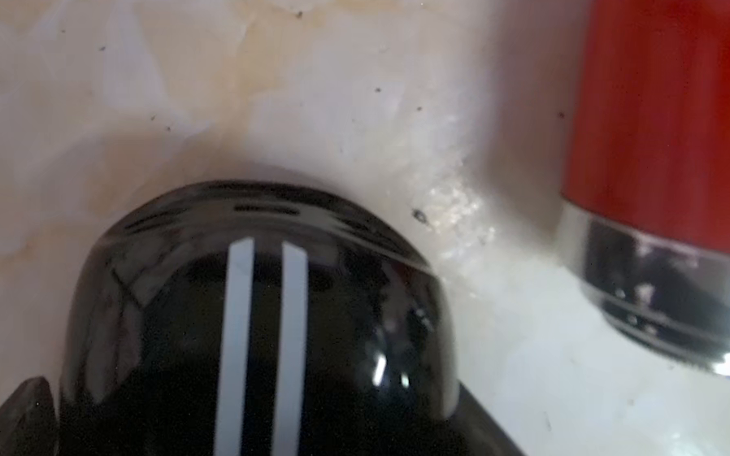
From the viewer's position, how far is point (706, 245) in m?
0.07

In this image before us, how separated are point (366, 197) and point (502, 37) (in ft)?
0.11

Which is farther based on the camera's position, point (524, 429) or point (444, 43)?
point (524, 429)

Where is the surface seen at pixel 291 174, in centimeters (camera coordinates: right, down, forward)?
(-1.3, -0.9, 9.4)

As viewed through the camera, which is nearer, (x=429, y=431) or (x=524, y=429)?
(x=429, y=431)

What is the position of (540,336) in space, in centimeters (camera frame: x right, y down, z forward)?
(2.9, 1.6, 11.2)

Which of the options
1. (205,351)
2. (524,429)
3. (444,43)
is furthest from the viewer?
(524,429)

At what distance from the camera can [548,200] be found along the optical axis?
0.10m

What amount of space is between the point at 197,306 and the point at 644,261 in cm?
5.5

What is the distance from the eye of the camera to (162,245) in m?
0.07

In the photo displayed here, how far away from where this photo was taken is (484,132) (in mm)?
98

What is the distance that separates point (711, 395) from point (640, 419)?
0.042 feet

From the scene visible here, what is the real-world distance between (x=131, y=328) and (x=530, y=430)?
0.08 meters

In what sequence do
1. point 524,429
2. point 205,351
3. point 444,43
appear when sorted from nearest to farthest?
point 205,351, point 444,43, point 524,429

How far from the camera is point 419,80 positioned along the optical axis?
93 mm

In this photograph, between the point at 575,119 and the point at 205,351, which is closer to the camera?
the point at 205,351

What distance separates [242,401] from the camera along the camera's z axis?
7.1 centimetres

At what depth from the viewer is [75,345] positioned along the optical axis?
74 mm

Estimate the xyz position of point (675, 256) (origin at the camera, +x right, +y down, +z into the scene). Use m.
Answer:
(0.035, 0.002, 0.077)

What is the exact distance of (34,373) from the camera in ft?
0.32

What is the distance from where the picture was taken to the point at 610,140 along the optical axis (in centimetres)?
8.3
